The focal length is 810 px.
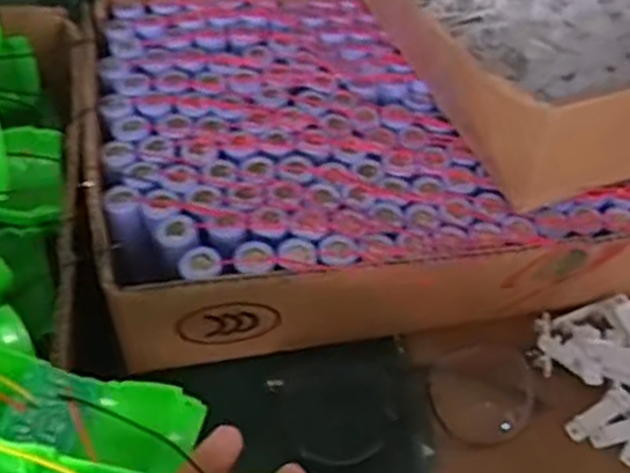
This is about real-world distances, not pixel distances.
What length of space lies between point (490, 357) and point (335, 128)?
14.3 cm

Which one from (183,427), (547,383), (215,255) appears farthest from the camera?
(547,383)

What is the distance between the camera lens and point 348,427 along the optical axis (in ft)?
1.28

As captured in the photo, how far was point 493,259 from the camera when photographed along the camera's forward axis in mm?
381

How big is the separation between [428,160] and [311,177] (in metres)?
0.06

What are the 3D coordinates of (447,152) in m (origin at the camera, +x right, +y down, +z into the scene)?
(0.070, -0.044, 0.420)

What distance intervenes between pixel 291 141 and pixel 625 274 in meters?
0.19

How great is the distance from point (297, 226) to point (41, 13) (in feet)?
0.67

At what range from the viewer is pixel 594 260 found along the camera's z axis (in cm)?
38.8

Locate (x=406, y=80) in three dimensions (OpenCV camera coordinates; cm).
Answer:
(5.2, -8.9, 45.7)

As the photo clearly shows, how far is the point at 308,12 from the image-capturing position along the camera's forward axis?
499 millimetres

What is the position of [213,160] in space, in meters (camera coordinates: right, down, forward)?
(-0.050, -0.038, 0.407)

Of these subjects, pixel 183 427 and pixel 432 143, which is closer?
pixel 183 427

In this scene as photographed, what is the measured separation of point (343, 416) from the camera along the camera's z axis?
1.286ft

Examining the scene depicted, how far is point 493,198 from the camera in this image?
0.40 metres

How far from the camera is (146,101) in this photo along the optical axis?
0.43m

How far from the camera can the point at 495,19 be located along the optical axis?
1.470 ft

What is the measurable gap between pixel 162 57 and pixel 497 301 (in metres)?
0.23

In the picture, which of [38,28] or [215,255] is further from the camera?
[38,28]

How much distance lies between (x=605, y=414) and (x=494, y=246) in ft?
0.34

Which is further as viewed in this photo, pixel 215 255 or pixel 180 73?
pixel 180 73

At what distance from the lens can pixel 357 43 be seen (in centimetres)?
48.1

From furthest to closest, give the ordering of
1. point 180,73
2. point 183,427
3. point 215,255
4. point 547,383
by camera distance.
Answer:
point 180,73, point 547,383, point 215,255, point 183,427
